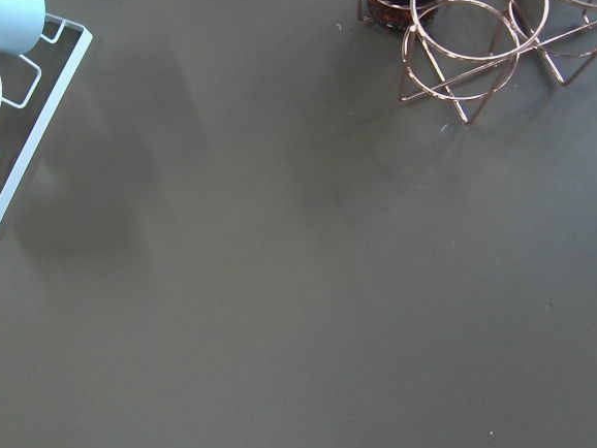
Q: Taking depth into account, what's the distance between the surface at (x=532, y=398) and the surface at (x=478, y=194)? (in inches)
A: 6.5 in
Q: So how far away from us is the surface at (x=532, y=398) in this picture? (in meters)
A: 0.370 m
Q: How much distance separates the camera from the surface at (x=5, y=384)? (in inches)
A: 16.3 in
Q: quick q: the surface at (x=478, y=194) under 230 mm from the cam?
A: No
